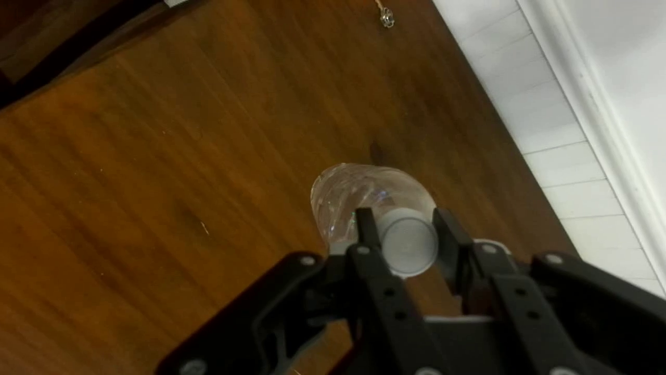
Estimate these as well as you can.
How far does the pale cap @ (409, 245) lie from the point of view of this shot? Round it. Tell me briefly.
16 centimetres from the camera.
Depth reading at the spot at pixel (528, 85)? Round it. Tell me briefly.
Estimated at 67 centimetres.
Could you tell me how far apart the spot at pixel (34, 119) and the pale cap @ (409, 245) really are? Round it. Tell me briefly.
~34 centimetres
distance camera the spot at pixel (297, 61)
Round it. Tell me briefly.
The spot at pixel (297, 61) sits about 48 centimetres away.
